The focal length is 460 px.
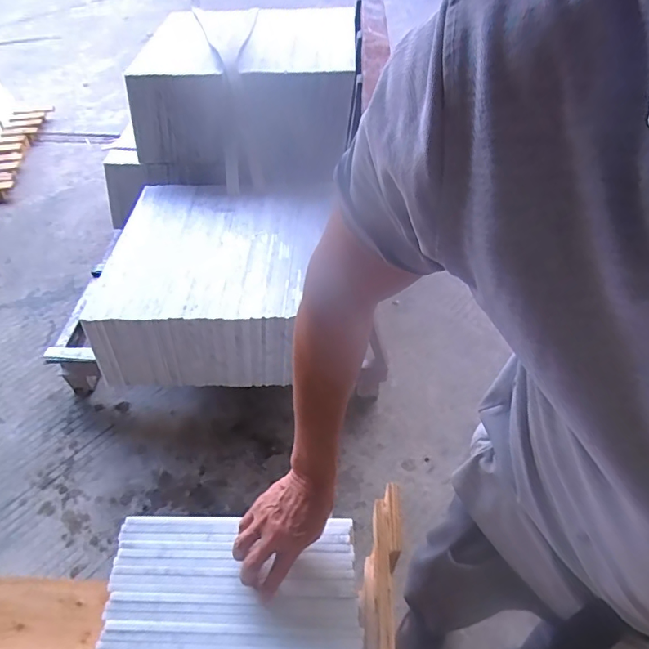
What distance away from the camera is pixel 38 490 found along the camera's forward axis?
1470 millimetres

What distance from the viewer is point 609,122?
0.635 ft

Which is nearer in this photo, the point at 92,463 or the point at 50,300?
the point at 92,463

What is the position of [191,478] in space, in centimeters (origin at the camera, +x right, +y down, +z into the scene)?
(-41.5, 48.1, 144.5)

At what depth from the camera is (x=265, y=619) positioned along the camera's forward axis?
21.39 inches

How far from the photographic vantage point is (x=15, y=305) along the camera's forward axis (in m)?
2.107

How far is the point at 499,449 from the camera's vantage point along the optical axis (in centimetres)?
43.2

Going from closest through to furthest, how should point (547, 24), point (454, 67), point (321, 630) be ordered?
point (547, 24) → point (454, 67) → point (321, 630)

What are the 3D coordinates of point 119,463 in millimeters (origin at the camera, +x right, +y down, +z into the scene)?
(-663, 452, 1499)

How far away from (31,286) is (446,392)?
194.1 cm

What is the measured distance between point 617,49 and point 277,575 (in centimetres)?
56.1

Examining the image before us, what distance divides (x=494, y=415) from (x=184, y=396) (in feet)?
4.461

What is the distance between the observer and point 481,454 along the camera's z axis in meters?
0.467

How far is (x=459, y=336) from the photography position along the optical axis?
184.6 cm

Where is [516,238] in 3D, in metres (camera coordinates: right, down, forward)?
(0.095, -0.043, 0.229)

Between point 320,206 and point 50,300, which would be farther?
point 50,300

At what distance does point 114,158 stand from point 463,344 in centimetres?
160.2

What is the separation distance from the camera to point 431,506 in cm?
133.3

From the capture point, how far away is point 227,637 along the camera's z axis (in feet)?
1.758

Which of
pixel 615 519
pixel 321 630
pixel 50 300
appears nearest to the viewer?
pixel 615 519

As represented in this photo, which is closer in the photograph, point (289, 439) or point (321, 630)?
point (321, 630)

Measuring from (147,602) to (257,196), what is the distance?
4.269ft

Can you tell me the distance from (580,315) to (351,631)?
1.570 ft
